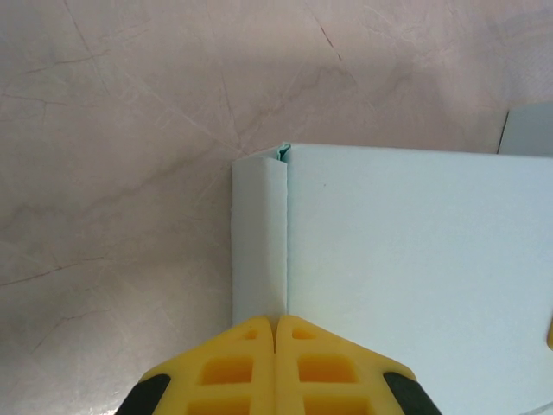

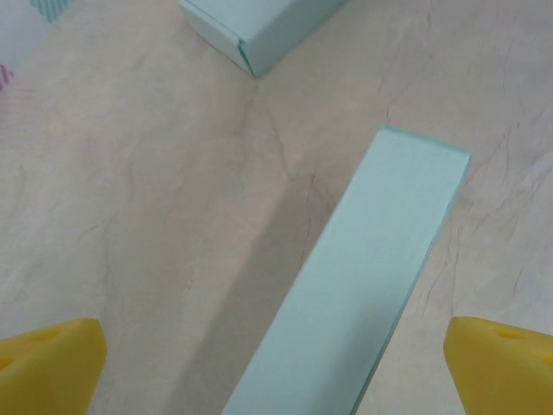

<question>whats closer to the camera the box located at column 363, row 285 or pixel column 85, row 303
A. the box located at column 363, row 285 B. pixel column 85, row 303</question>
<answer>A</answer>
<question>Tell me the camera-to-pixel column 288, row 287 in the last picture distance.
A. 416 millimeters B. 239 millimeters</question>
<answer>B</answer>
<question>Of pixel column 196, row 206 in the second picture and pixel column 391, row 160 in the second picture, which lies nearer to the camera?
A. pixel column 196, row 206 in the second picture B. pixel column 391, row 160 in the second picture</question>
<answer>B</answer>
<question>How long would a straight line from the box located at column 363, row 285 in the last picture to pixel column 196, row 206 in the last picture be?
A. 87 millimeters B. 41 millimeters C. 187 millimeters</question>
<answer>C</answer>
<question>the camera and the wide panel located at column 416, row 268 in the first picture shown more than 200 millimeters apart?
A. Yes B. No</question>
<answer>B</answer>
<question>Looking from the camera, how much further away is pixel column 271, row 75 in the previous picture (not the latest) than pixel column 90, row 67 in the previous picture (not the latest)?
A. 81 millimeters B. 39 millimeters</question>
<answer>B</answer>
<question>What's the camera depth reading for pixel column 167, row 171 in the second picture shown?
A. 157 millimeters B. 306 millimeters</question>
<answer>B</answer>
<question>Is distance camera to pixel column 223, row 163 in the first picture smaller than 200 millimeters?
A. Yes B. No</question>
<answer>A</answer>
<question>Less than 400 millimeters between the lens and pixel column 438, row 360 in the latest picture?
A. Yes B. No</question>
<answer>A</answer>
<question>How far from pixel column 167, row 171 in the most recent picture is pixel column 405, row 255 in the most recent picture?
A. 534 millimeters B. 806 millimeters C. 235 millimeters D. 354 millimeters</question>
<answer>C</answer>
